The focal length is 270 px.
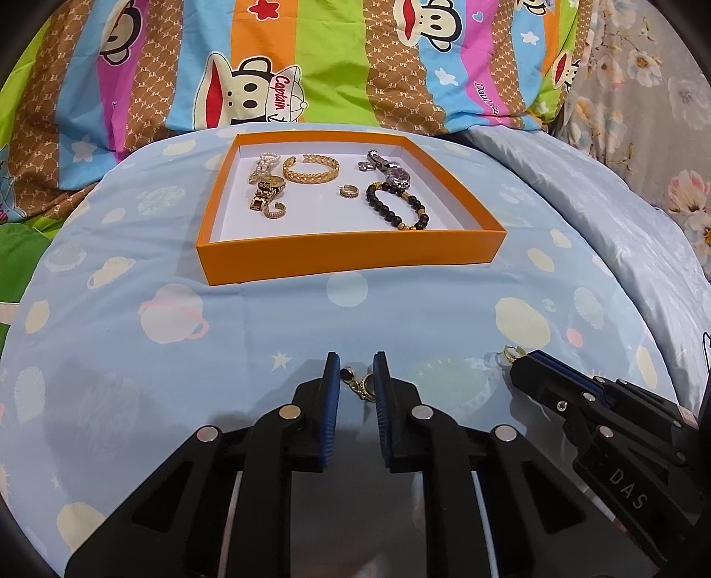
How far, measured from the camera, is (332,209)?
21.8cm

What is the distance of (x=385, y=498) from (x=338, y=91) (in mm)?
598

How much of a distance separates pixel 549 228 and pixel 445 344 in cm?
25.9

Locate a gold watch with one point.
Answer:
(265, 191)

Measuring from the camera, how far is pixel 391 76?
43.8 centimetres

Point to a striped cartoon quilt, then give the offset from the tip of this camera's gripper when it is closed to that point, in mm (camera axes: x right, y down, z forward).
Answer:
(311,67), offset (-83, -460, 262)

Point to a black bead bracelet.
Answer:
(400,205)

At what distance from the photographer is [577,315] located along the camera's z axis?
0.586 feet

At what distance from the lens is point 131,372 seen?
0.342 ft

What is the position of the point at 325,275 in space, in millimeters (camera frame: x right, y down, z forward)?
(-18, -8, 164)

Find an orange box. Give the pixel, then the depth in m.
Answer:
(351, 254), 0.158 m

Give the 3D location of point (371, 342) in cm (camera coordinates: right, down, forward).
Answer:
(0.8, 2.8, 14.2)

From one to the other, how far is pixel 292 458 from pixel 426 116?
569 millimetres

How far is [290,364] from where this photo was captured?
0.419 ft

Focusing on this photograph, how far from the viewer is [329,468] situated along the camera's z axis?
0.098 metres

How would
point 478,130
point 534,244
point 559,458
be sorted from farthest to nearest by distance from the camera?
point 478,130, point 534,244, point 559,458

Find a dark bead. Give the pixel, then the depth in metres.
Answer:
[358,383], 0.126 metres

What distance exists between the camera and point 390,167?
0.266m

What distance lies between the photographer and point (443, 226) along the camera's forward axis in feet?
0.741

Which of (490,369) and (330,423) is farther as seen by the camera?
(490,369)

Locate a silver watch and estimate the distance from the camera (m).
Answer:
[393, 174], 0.261 m

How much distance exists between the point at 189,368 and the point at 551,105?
123.3cm

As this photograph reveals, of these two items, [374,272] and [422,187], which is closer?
[374,272]
